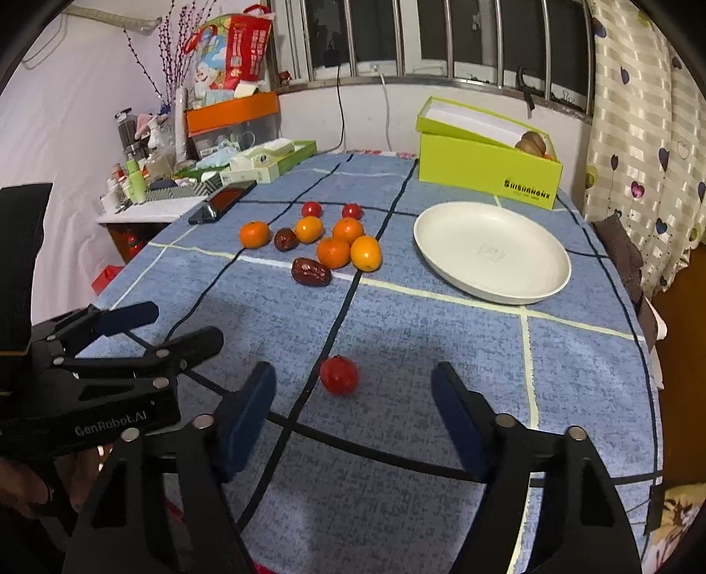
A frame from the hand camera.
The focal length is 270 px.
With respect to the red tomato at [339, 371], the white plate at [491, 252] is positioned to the right in the frame.
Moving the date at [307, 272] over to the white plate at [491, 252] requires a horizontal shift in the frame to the right.
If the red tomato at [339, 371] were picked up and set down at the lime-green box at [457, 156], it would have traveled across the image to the right.
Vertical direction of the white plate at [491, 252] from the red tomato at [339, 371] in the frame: up
